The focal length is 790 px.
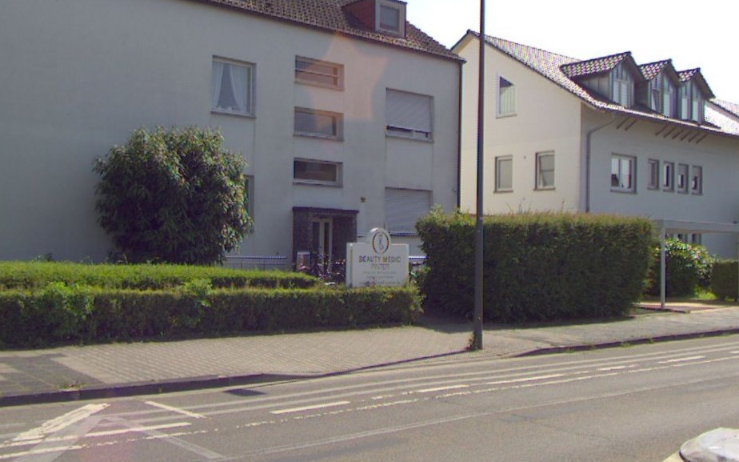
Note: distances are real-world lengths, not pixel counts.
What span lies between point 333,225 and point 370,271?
701 centimetres

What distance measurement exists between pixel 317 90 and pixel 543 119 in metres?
12.9

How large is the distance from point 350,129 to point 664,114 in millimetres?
18448

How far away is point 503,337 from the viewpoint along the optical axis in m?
14.9

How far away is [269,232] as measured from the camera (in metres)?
21.3

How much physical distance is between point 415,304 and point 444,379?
6.40 m

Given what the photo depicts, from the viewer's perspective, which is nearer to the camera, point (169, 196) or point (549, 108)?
point (169, 196)

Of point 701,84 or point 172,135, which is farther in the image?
point 701,84

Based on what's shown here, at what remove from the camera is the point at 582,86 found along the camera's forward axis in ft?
109

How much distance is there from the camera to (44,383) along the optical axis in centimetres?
862

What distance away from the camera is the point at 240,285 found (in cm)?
1354

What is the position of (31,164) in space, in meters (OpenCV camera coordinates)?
(-7.51, -1.44, 16.73)

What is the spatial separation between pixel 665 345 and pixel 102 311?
10.4 m

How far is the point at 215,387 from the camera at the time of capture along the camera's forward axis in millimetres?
9574

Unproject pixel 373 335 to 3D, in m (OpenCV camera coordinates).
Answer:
(0.04, 1.82, 14.48)

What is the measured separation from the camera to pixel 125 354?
10.6 m

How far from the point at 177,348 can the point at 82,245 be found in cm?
710

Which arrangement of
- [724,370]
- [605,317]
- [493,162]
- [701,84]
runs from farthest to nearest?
1. [701,84]
2. [493,162]
3. [605,317]
4. [724,370]

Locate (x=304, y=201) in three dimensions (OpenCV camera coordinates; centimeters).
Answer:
(-188, -80, 2215)

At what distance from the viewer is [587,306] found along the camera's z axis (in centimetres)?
2018

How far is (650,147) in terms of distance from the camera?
35366 millimetres

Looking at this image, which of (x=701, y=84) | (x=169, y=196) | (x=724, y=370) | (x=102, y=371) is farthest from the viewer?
(x=701, y=84)

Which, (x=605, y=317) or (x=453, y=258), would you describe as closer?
(x=453, y=258)
